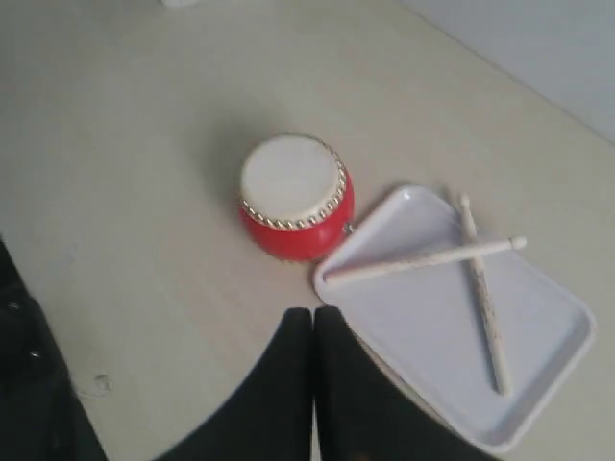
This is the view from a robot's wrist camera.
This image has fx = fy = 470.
Input: Quick one: depth of the black mass seen at column 34, row 384 (cm)?
Output: about 52.5 cm
Input: Based on this photo, what's the distance between point column 340, row 171 and the black mass seen at column 34, row 384 (cm)?
Output: about 41.3 cm
Input: Point column 271, row 99 farther than point column 607, row 394 by (cm)?
Output: about 25.7 cm
